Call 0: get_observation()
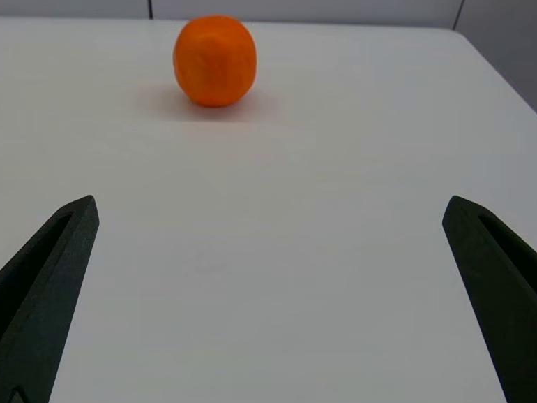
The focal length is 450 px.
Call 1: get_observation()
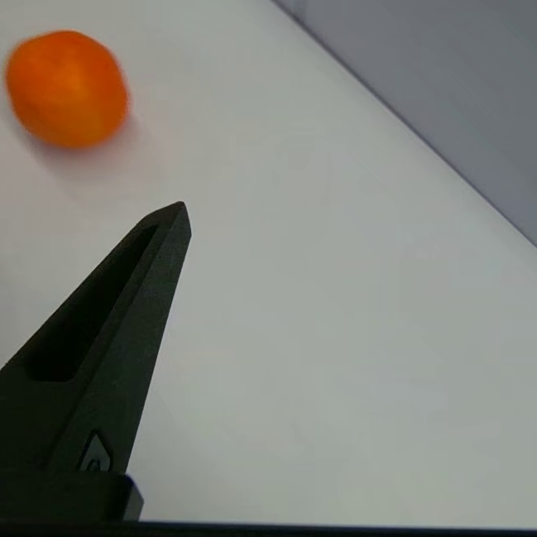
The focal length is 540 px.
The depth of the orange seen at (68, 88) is 347 mm.
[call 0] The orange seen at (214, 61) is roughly 71 mm across.
